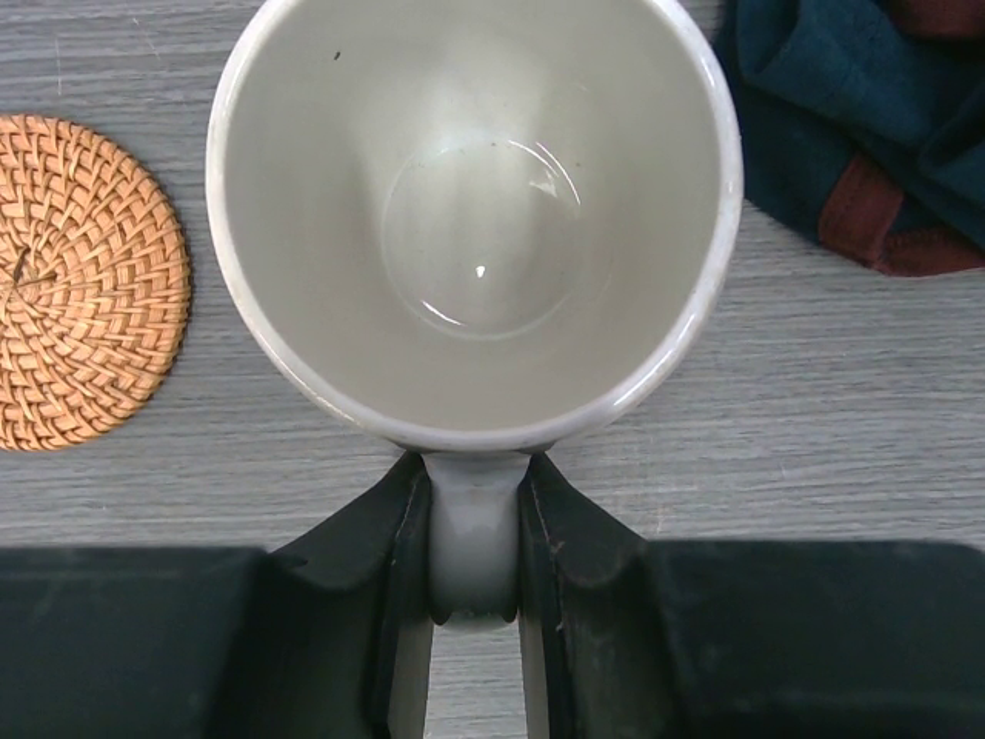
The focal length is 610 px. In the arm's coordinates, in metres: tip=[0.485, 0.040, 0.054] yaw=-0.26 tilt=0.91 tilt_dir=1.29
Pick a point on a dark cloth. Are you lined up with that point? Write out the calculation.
Dark cloth: pixel (862, 123)
Going straight down, the gripper lands at: (475, 448)
Error right in the image ≈ 0.093 m
Error up in the image ≈ 0.078 m
Image right, in the arm's axes = (cos(yaw), sin(yaw)) = (cos(-0.26), sin(-0.26)) = (0.966, -0.257)
Image up, in the arm's axes = (-sin(yaw), cos(yaw)) = (0.257, 0.966)
Move = error right × image right + error up × image up = 0.093 × (0.966, -0.257) + 0.078 × (0.257, 0.966) = (0.110, 0.051) m
New position = tip + move = (0.485, 0.040) + (0.110, 0.051) = (0.595, 0.091) m
Length of the move = √(0.110² + 0.051²) = 0.121 m
Lined up (within 0.02 m)? 0.121 ≥ 0.02, so no
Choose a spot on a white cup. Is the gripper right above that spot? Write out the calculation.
White cup: pixel (474, 216)
Going straight down, the gripper lands at: (475, 448)
Error right in the image ≈ 0.001 m
Error up in the image ≈ 0.059 m
Image right, in the arm's axes = (cos(yaw), sin(yaw)) = (cos(-0.26), sin(-0.26)) = (0.966, -0.257)
Image up, in the arm's axes = (-sin(yaw), cos(yaw)) = (0.257, 0.966)
Move = error right × image right + error up × image up = 0.001 × (0.966, -0.257) + 0.059 × (0.257, 0.966) = (0.016, 0.057) m
New position = tip + move = (0.485, 0.040) + (0.016, 0.057) = (0.501, 0.097) m
Length of the move = √(0.016² + 0.057²) = 0.059 m
Lined up (within 0.02 m)? 0.059 ≥ 0.02, so no
